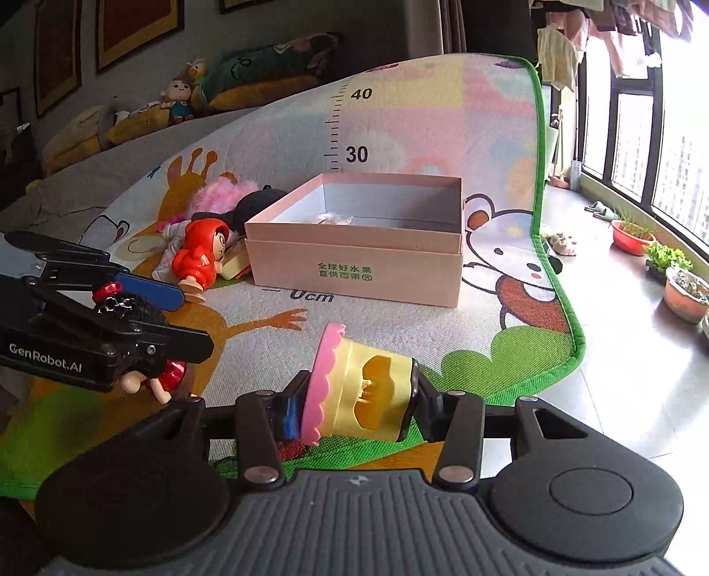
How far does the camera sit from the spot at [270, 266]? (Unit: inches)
12.0 in
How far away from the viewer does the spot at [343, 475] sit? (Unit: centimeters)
5.5 cm
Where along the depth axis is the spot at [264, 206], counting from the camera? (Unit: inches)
13.9 in
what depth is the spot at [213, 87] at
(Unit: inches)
37.4 in
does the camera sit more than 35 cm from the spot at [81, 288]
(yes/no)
no
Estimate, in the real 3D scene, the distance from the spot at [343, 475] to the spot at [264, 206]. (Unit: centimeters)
34.5 cm
